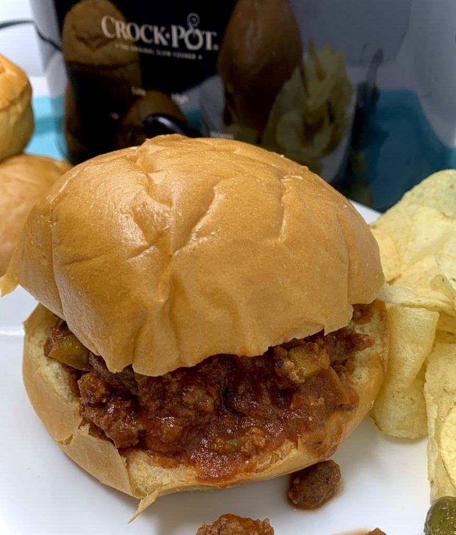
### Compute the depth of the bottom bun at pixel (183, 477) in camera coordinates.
23.8 centimeters

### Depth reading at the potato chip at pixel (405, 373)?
27.0 centimeters

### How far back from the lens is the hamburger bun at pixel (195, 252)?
22.2 centimeters

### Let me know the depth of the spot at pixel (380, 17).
32.2 centimeters

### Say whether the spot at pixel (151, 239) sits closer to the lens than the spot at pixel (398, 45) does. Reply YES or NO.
YES

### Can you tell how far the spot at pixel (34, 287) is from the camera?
25.0 centimeters

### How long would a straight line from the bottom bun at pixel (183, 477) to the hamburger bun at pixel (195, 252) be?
6.4 centimeters

